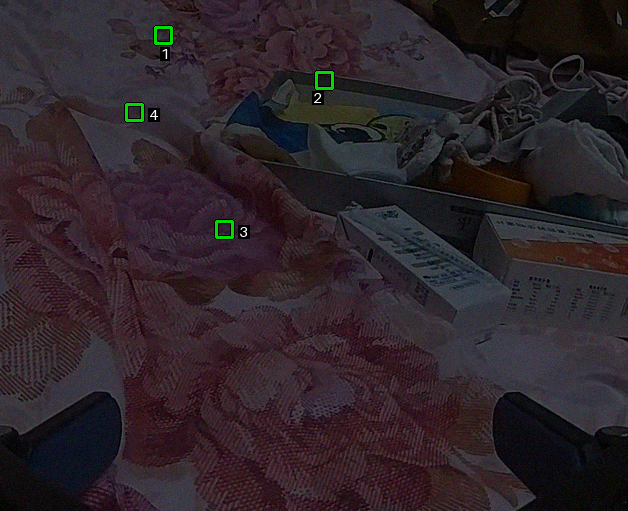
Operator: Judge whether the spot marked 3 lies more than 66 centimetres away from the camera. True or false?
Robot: false
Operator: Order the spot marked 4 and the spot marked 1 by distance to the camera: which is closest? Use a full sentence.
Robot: Between the spot marked 1 and the spot marked 4, the nearer to the camera turns out to be the spot marked 4.
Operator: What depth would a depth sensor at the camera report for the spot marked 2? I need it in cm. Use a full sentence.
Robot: Along the camera's viewing axis, the spot marked 2 is 59.6 centimetres out.
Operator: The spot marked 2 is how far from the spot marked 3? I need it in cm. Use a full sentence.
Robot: In the real scene, the spot marked 3 and the spot marked 2 are separated by 31.9 centimetres, point to point.
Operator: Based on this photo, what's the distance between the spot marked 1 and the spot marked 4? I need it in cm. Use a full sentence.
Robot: The distance of the spot marked 1 from the spot marked 4 is about 19.4 centimetres.
